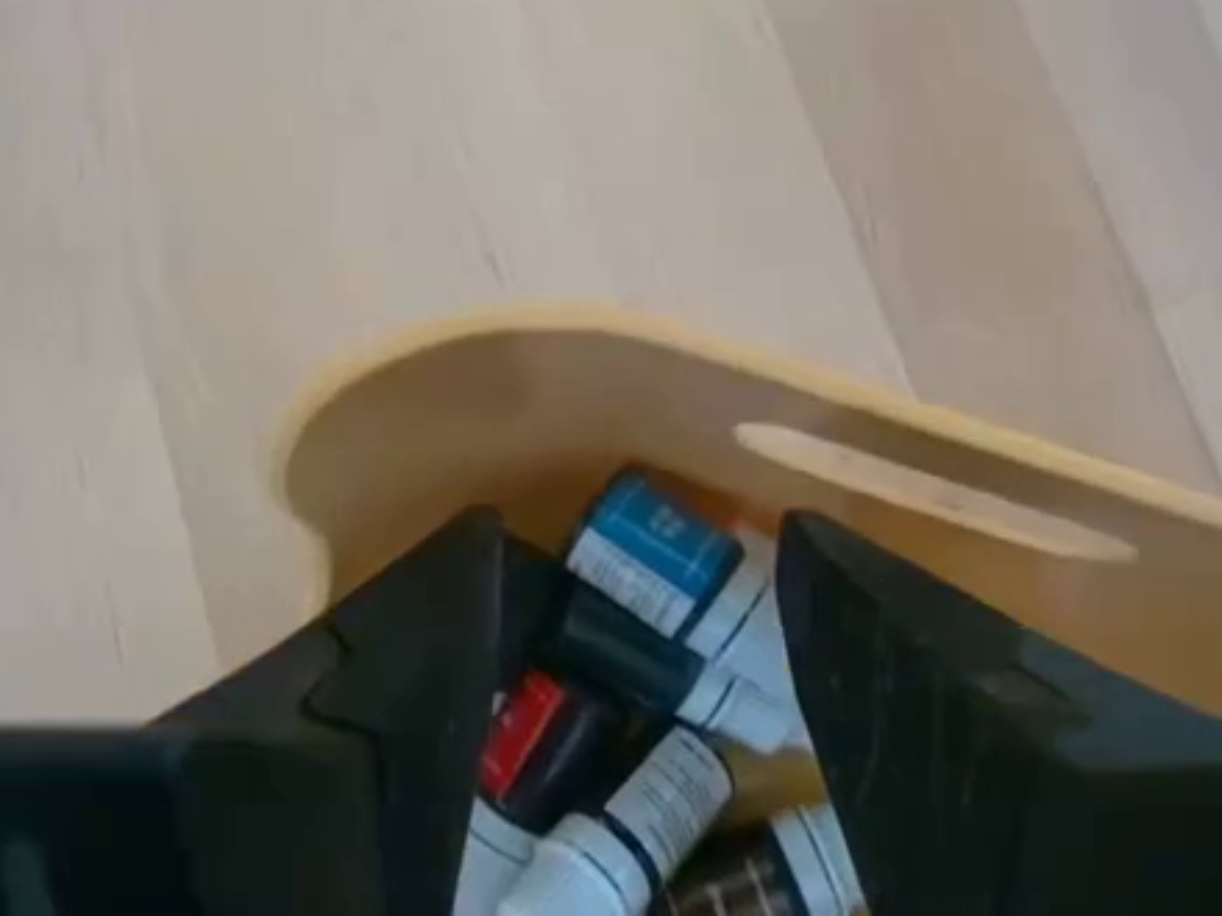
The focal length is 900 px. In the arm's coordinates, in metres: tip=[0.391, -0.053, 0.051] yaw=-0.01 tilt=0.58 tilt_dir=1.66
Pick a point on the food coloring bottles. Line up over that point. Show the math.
Food coloring bottles: pixel (630, 666)
Spot straight below the gripper: (639, 575)
Gap right in the image ≈ -0.002 m
Gap up in the image ≈ -0.014 m
Image right, in the arm's axes = (cos(yaw), sin(yaw)) = (cos(-0.01), sin(-0.01)) = (1.000, -0.010)
Image up, in the arm's axes = (-sin(yaw), cos(yaw)) = (0.010, 1.000)
Move = gap right * image right + gap up * image up = -0.002 * (1.000, -0.010) + (-0.014) * (0.010, 1.000) = (-0.002, -0.014) m
New position = tip + move = (0.391, -0.053) + (-0.002, -0.014) = (0.389, -0.067) m
Distance to move = sqrt((-0.002)^2 + (-0.014)^2) = 0.014 m
Lined up to begin with (within 0.02 m)? 0.014 < 0.02, so yes
